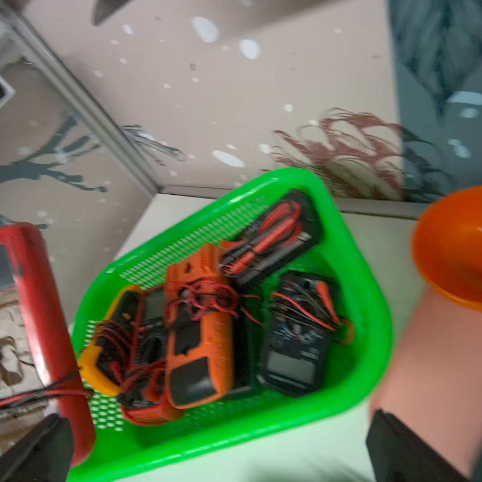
> fingers to the orange multimeter near [201, 297] how far
Approx. 253 millimetres
